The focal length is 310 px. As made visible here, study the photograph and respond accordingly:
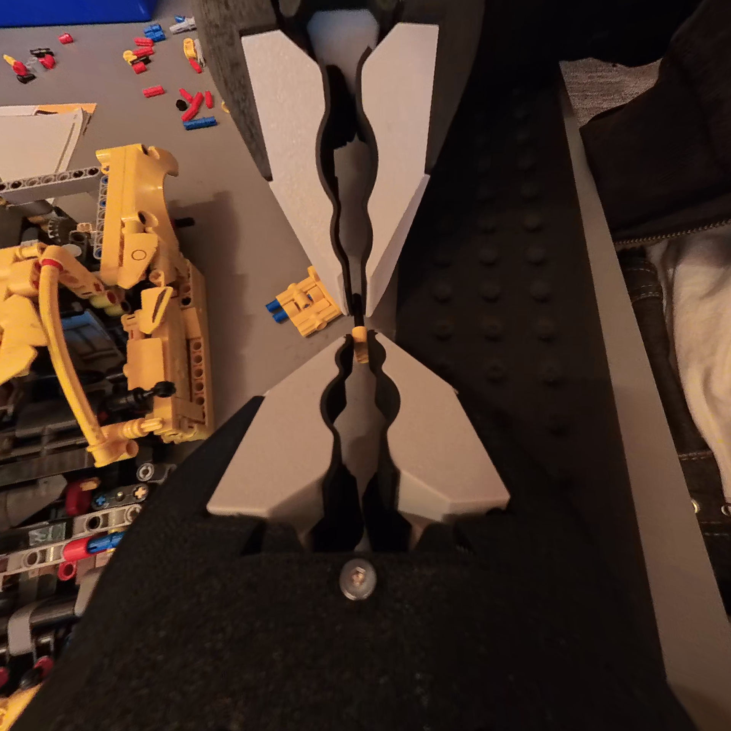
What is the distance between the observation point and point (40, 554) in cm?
12.8

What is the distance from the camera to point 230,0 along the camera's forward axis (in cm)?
9.5

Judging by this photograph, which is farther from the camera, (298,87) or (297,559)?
(298,87)

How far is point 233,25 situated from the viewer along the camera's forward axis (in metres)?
0.10

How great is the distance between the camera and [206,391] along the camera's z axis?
0.16m

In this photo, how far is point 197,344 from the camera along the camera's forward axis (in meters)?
0.17

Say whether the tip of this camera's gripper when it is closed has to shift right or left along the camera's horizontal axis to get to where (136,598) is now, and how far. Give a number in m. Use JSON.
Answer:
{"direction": "left", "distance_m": 0.038}

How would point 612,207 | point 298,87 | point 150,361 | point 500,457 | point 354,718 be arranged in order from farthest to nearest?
point 612,207 > point 150,361 > point 298,87 > point 500,457 > point 354,718

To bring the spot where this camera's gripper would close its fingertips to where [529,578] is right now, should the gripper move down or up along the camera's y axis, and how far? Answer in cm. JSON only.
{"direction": "down", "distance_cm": 5.1}

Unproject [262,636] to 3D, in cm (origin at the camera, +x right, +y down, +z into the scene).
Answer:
(-1.5, 3.9, 4.4)

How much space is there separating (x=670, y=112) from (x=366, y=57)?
17.8cm

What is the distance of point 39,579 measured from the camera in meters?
0.13

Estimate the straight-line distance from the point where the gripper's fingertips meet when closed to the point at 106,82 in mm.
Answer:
329

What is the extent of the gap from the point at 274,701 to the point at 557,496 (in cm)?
6.2

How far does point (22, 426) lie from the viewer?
12.1 centimetres

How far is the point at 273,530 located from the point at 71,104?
382mm

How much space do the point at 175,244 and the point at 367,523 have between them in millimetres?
173

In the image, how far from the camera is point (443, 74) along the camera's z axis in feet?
0.34

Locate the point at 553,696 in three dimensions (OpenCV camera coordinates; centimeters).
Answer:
(2.4, 4.2, 3.9)

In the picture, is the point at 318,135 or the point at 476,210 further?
the point at 476,210

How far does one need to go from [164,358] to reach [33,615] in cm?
10.4

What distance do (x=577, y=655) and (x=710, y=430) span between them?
0.653 ft

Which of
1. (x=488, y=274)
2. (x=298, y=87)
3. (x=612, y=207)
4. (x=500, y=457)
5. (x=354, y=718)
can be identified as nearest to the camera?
(x=354, y=718)

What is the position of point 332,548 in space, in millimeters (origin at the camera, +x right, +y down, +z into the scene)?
(-15, 84, 140)

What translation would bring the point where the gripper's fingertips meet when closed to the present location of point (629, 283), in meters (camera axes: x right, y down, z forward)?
(0.188, -0.044, 0.066)

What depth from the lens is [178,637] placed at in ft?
0.14
